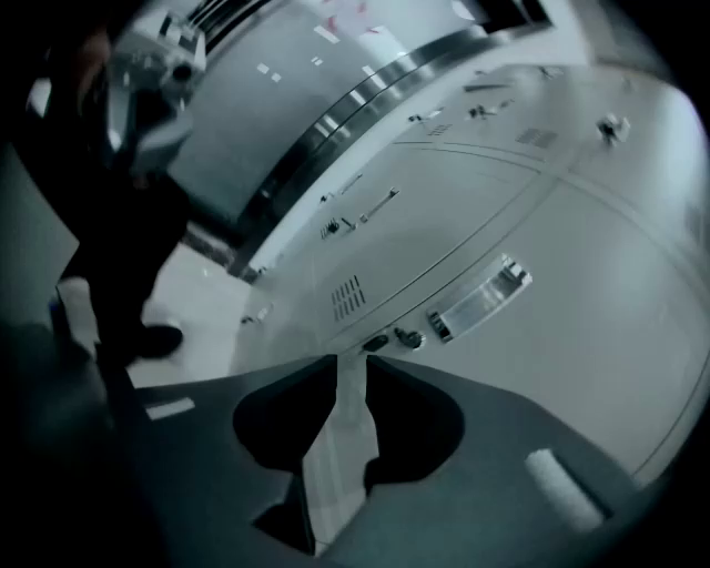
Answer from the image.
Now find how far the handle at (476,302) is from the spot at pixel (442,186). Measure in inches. About 9.2 in
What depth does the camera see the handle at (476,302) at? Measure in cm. About 16.7 cm
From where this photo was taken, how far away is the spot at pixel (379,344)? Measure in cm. About 22.2 cm
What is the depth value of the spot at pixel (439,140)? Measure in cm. About 35.4 cm
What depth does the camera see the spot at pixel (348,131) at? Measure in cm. About 56.3 cm
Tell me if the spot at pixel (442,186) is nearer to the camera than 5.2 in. No
